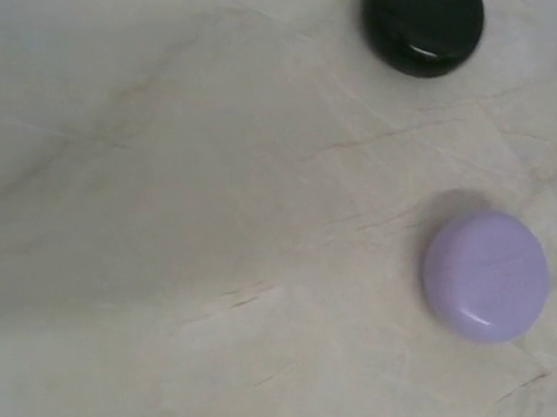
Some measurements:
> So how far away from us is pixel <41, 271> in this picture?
17.4 centimeters or so.
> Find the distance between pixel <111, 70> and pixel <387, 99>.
That's roughly 10.1 centimeters.
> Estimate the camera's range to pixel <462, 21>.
It's about 21.4 centimeters away.
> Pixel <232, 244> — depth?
It's roughly 19.1 centimeters from the lens.
